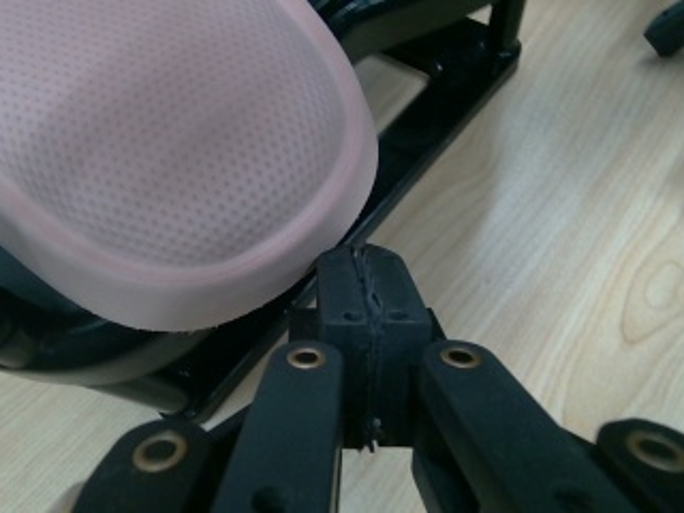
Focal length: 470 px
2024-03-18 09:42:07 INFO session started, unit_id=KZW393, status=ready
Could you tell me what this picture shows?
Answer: A black gripper reaches in beside a pink, rounded object with a dotted texture, which sits over a dark frame.
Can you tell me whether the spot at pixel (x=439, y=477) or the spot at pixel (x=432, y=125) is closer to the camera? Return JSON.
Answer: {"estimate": "spot at pixel (x=439, y=477)"}
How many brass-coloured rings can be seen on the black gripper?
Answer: Four
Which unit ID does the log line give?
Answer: KZW393
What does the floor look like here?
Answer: It is a pale floor with a wood-grain pattern.
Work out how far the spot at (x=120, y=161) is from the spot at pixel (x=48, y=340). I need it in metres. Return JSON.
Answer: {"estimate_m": 0.050}
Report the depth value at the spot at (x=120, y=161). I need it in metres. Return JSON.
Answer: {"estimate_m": 0.112}
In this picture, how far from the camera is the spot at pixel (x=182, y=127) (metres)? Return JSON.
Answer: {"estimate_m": 0.115}
